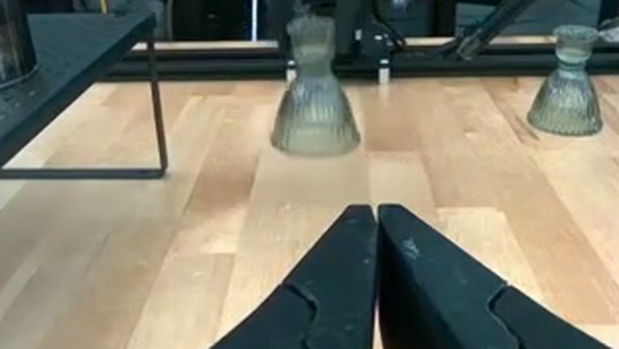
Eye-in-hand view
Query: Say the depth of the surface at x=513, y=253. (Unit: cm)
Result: ~43.1 centimeters
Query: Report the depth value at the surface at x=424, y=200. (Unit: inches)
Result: ~19.6 inches
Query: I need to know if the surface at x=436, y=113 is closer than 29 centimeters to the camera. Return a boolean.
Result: False
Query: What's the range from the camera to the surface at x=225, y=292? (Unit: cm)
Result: ~40.1 centimeters
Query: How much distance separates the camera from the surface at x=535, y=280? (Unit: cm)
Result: ~40.4 centimeters
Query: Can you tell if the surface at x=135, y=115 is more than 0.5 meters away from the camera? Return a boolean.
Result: True
